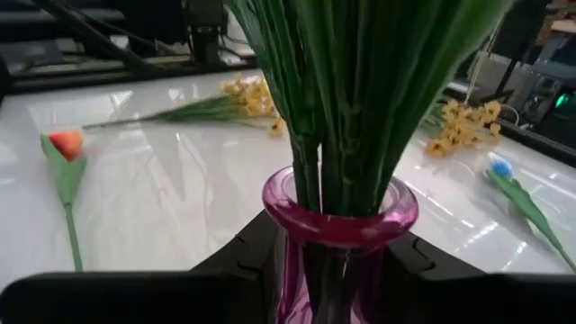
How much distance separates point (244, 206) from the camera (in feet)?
1.028

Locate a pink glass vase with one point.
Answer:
(340, 224)

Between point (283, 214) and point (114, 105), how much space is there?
0.527 metres

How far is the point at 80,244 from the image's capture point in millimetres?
259

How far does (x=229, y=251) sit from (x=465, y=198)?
36.2 centimetres

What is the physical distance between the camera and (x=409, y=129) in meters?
0.060

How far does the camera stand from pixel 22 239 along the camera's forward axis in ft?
0.847

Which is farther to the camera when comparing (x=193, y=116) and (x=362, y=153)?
(x=193, y=116)

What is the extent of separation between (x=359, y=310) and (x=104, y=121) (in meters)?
0.494

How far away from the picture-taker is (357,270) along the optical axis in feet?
0.232

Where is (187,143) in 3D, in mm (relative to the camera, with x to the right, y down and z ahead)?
(-146, -28, 411)

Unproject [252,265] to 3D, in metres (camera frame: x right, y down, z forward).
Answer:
(-0.008, 0.021, 0.061)

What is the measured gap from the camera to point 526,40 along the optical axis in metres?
2.317

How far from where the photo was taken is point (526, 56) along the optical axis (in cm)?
232.3

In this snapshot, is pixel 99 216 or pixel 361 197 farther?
pixel 99 216

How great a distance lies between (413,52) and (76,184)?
37.3cm

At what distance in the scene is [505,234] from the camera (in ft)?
0.985
